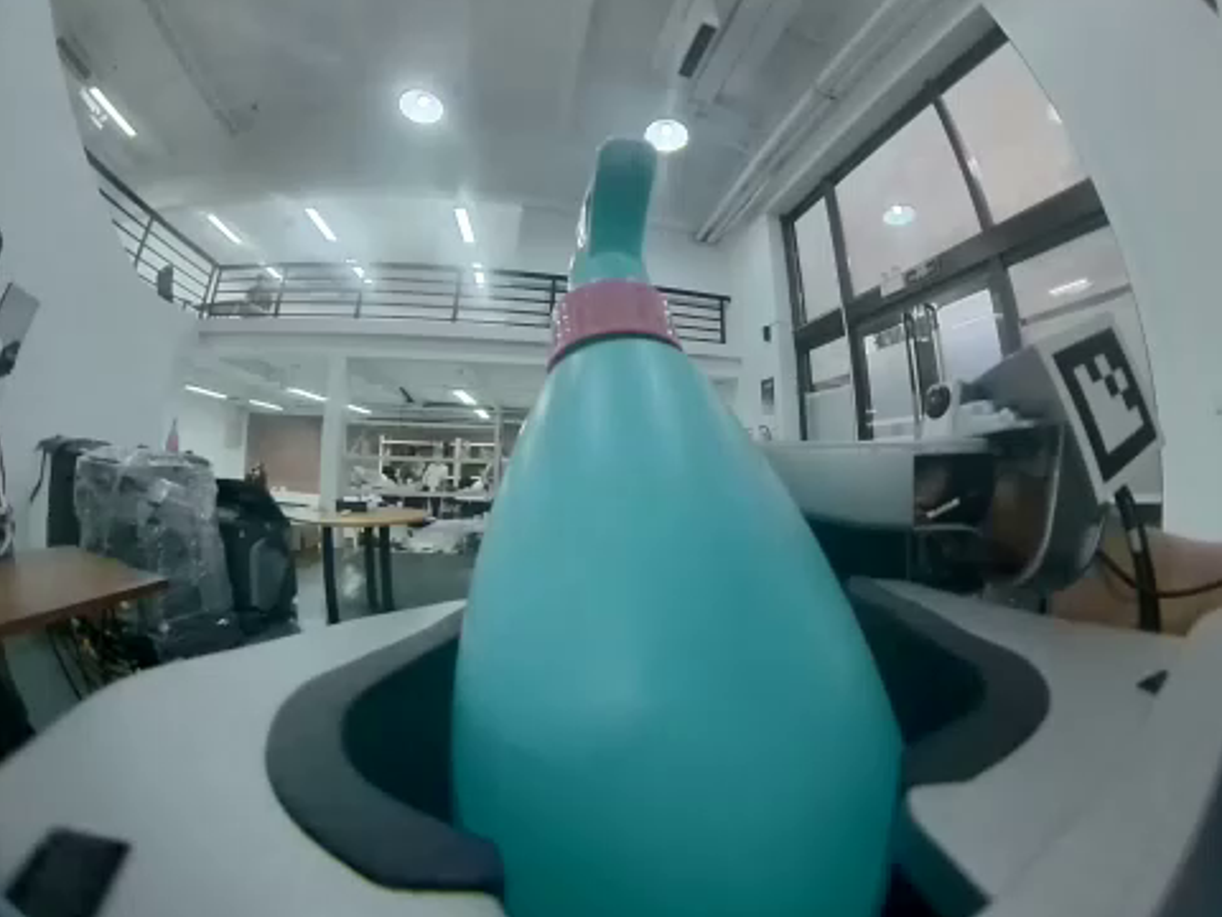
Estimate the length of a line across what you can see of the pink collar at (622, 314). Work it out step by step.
Physical size ≈ 2.9 cm
Edge pixels: (555, 324), (666, 308)
Size in pixels = sqrt((666 - 555)^2 + (324 - 308)^2) = 112 px
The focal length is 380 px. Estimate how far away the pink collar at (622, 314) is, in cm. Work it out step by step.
Distance from the camera = focal length * physical size / size in pixels = 380 * 2.9 / 112 = 9.8 cm
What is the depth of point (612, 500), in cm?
6.1
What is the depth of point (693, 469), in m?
0.066
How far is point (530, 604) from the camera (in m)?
0.053
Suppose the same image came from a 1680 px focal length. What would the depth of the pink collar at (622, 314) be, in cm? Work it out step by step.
Distance from the camera = focal length * physical size / size in pixels = 1680 * 2.9 / 112 = 43.5 cm
